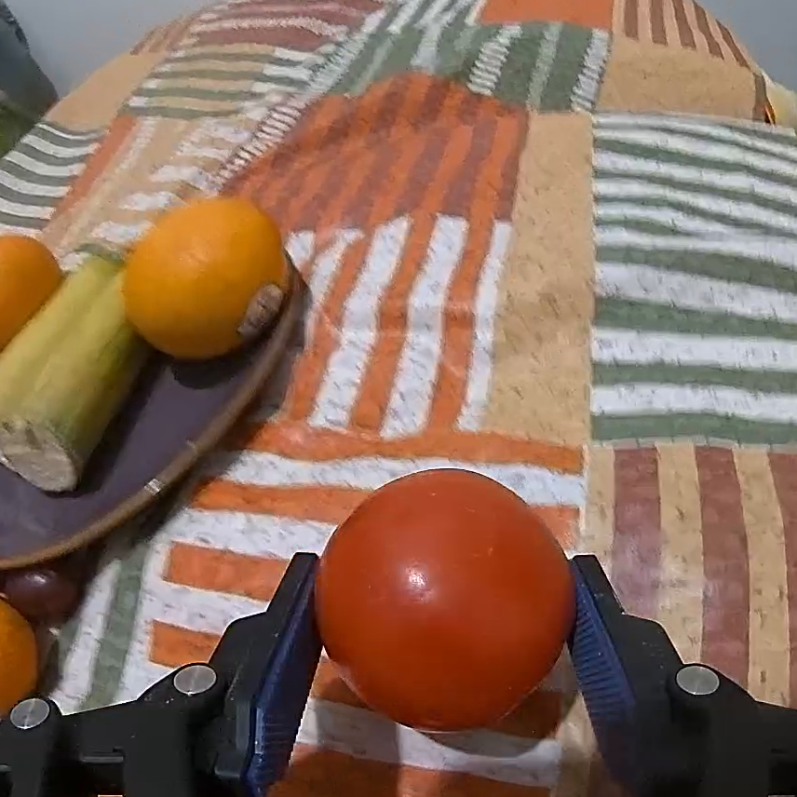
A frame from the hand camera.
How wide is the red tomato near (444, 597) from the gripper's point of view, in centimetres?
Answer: 4.5 cm.
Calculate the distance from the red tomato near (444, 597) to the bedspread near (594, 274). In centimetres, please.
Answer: 14.3 cm.
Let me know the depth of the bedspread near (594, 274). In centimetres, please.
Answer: 19.3 cm.
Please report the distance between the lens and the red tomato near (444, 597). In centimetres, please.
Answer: 8.8 cm.
